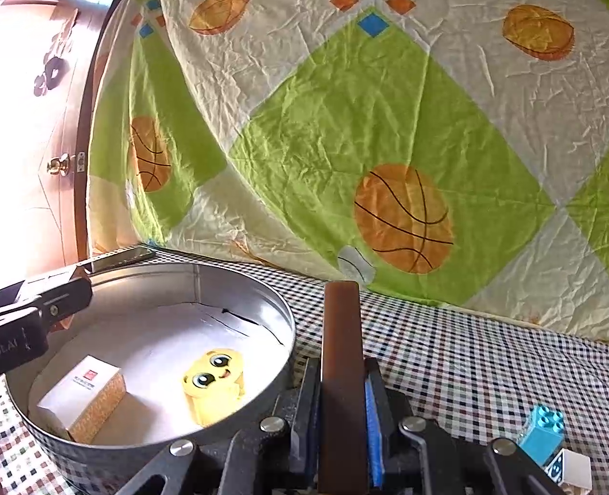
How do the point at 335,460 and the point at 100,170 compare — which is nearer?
the point at 335,460

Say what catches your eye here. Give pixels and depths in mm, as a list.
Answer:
- sheet [384,126]: 394 mm

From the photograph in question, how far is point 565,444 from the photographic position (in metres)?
0.148

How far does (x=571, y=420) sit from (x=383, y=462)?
31.1 cm

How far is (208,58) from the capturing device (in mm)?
461

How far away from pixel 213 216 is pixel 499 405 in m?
0.536

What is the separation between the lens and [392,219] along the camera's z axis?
0.424 m

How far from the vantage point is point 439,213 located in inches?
15.63

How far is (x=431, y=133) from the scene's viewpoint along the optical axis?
14.68 inches

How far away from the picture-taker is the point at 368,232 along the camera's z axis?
17.54 inches

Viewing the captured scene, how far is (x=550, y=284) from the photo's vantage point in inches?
13.80

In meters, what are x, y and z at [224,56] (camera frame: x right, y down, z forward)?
(-0.155, -0.354, 0.451)

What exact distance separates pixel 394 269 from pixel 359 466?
1.315 feet

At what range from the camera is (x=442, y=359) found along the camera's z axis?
30.4 centimetres

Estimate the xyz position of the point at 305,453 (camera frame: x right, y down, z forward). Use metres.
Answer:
(-0.001, 0.051, 0.062)

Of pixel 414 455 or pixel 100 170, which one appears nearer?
pixel 414 455

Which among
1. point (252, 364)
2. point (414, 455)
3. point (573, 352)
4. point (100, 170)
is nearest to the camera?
point (414, 455)

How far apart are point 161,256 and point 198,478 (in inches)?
23.17
